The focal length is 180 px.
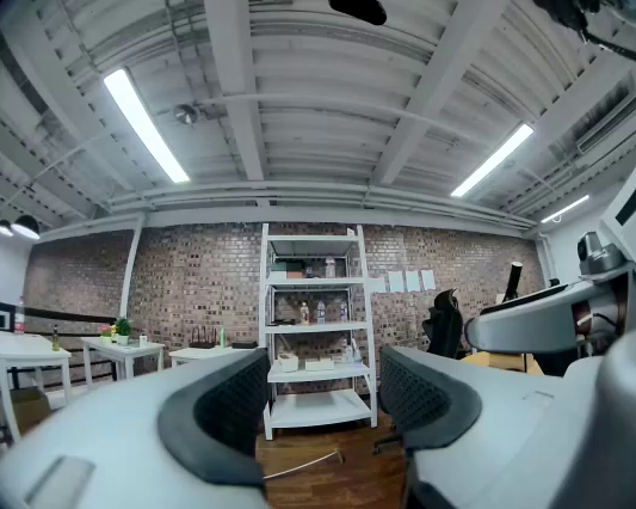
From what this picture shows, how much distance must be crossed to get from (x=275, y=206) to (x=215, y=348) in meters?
1.975

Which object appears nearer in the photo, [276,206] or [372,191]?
[372,191]

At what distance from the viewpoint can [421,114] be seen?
49.05 inches

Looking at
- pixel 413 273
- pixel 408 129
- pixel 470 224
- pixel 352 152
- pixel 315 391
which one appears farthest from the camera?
pixel 470 224

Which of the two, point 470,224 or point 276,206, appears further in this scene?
point 470,224

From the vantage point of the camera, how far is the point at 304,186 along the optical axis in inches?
81.56

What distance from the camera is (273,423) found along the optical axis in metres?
1.140

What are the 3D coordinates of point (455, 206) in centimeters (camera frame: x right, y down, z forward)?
(221.1, -80.7, 243.4)

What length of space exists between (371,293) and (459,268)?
67.66 inches

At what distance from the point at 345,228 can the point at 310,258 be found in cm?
70.4

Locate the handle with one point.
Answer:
(302, 464)

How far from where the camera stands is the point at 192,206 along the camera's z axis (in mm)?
2392

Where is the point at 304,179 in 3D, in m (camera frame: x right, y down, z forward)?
(-0.196, -1.092, 2.530)

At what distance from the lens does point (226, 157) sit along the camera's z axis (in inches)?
78.84

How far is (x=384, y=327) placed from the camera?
210.2 cm

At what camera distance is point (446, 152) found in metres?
1.908

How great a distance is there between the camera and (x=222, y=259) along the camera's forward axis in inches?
86.58

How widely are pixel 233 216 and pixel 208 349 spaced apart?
67.94 inches
